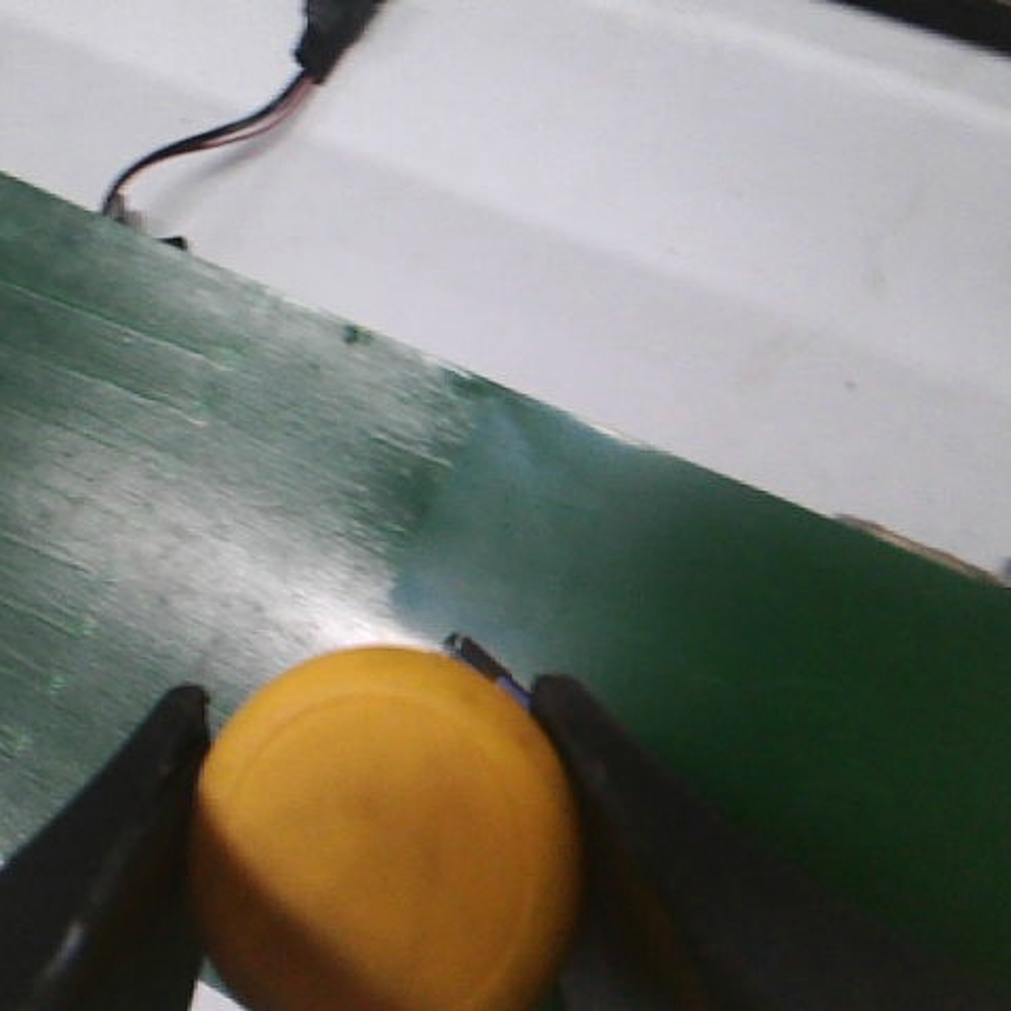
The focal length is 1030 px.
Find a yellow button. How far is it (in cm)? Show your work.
Pixel: (386, 820)
Endpoints: (194, 828), (576, 828)
Size in pixels = 576 - 194 = 382 px
Real size ≈ 3.4 cm
Depth = focal length * real size / size in pixels = 1030 * 3.4 / 382 = 9.2 cm
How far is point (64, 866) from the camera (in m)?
0.078
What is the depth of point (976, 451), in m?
0.292
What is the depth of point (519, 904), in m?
0.089
